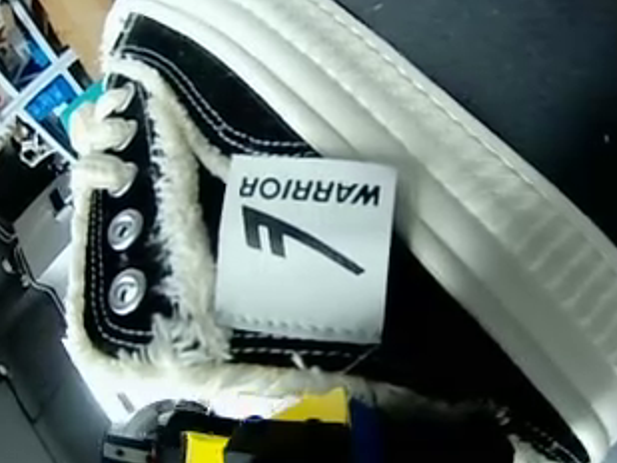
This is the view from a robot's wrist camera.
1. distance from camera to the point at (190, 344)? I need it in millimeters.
89 mm
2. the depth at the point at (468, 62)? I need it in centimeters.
7.7 cm
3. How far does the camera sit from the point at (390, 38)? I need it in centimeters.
9.3 cm
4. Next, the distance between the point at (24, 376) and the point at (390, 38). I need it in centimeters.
422.4 cm
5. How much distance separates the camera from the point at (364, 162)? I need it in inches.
3.5 in
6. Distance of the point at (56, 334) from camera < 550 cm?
yes
